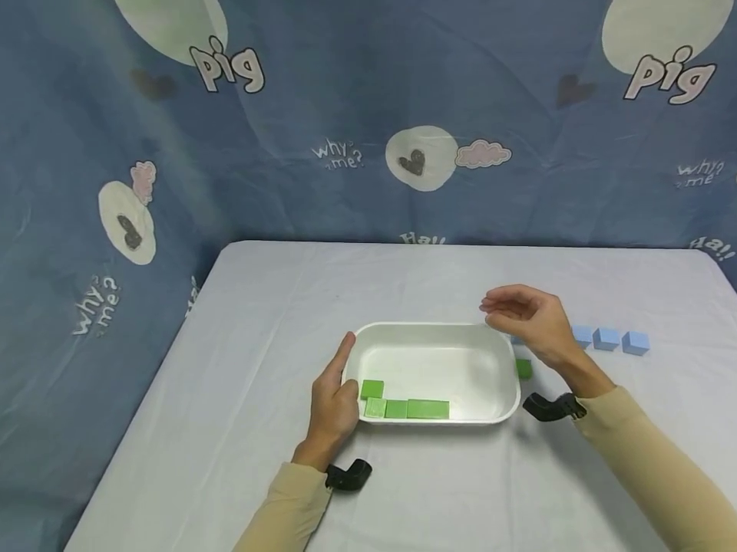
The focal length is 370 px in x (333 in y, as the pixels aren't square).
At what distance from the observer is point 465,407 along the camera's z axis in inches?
20.77

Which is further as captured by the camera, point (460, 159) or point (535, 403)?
point (460, 159)

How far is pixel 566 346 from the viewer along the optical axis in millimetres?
412

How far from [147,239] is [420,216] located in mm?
451

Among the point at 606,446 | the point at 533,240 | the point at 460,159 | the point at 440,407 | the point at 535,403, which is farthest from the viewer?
the point at 533,240

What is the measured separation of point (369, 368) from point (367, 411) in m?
0.073

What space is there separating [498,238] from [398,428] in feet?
1.529

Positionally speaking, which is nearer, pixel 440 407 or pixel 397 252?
pixel 440 407

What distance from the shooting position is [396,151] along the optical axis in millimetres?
605

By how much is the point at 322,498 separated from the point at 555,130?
0.650 meters

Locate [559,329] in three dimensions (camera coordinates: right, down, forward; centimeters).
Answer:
(23.0, 7.2, 42.2)

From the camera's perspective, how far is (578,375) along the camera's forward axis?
405mm

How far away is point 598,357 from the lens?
563 millimetres

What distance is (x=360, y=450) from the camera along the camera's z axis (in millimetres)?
516

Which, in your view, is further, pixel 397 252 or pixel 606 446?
pixel 397 252

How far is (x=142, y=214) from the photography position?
0.605 meters

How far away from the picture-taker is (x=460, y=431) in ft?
1.701

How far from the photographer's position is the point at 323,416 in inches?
18.46

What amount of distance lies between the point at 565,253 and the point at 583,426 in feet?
1.425

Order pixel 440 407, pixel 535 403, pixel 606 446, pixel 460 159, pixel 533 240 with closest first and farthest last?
pixel 606 446, pixel 535 403, pixel 440 407, pixel 460 159, pixel 533 240

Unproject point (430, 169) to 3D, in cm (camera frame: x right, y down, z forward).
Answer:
(10.6, -20.3, 62.7)

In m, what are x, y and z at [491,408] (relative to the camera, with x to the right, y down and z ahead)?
(0.179, 0.215, 0.522)

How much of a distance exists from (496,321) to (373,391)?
226mm
